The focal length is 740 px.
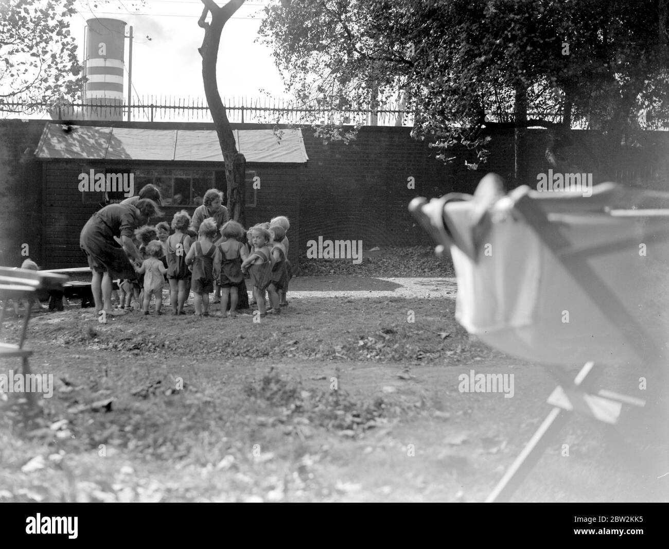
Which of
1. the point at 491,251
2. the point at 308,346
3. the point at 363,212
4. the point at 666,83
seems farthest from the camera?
the point at 363,212

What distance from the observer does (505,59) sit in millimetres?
16203

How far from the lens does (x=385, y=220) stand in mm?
22688

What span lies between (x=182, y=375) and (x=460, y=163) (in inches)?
698

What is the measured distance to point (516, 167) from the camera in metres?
22.1

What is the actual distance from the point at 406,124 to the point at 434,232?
20068mm

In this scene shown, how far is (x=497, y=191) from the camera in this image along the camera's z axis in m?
2.51

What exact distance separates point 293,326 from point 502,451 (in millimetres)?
5448

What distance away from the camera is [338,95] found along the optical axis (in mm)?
19031

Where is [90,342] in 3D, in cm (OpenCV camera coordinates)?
(-290, 81, 879)

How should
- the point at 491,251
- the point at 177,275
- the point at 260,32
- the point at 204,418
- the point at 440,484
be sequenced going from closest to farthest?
the point at 491,251 < the point at 440,484 < the point at 204,418 < the point at 177,275 < the point at 260,32

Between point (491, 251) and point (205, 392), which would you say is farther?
point (205, 392)

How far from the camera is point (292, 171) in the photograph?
19531mm

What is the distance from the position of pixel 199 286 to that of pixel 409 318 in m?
2.97

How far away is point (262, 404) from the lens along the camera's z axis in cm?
505

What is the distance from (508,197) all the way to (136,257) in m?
8.59

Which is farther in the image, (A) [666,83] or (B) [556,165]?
(B) [556,165]

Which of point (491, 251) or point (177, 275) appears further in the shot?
point (177, 275)

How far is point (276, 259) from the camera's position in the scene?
10.3 meters

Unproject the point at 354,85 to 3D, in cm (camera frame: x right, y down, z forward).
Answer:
(52, -482, 1881)

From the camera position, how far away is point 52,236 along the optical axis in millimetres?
19469

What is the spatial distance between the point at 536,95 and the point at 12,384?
49.6 feet

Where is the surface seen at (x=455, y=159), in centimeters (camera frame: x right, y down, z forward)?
(368, -352, 2258)
